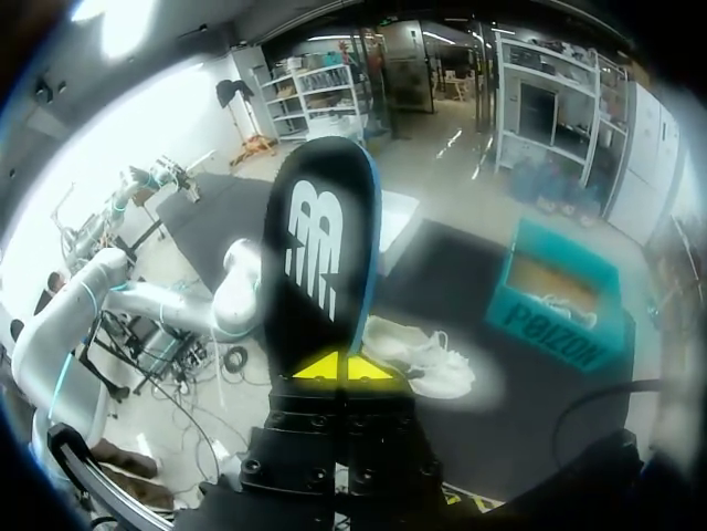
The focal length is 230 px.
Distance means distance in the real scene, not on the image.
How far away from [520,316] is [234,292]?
646 millimetres

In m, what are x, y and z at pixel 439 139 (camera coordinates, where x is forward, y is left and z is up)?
(3.160, -1.502, 2.077)

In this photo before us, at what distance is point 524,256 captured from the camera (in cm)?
60.1

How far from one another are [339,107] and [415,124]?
1670mm

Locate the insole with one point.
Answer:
[322,254]

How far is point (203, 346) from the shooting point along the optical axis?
152.4cm

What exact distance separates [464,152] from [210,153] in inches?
175.03

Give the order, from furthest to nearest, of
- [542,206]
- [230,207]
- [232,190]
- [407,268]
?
1. [542,206]
2. [232,190]
3. [230,207]
4. [407,268]

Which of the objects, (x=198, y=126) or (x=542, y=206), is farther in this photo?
(x=198, y=126)

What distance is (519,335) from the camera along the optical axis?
0.459m

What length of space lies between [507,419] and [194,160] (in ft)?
16.425

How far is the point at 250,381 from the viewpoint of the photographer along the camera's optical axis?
131.3 centimetres

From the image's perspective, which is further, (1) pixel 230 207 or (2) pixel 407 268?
(1) pixel 230 207

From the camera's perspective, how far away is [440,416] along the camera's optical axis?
0.410 m

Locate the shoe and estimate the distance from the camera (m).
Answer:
(425, 354), 0.445 m

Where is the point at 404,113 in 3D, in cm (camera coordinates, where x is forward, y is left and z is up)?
(446.7, -136.6, 361.4)

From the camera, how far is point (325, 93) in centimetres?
310.3

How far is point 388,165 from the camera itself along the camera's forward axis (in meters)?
2.823

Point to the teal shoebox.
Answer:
(563, 315)

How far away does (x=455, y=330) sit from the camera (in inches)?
21.06
